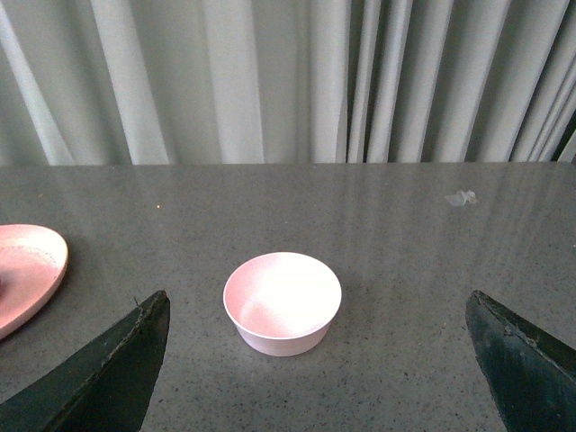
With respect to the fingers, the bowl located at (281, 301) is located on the left.
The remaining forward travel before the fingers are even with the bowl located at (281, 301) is 23.3 centimeters.
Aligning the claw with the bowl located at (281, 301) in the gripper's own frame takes 1.7 centimeters left and 21.7 centimeters down.
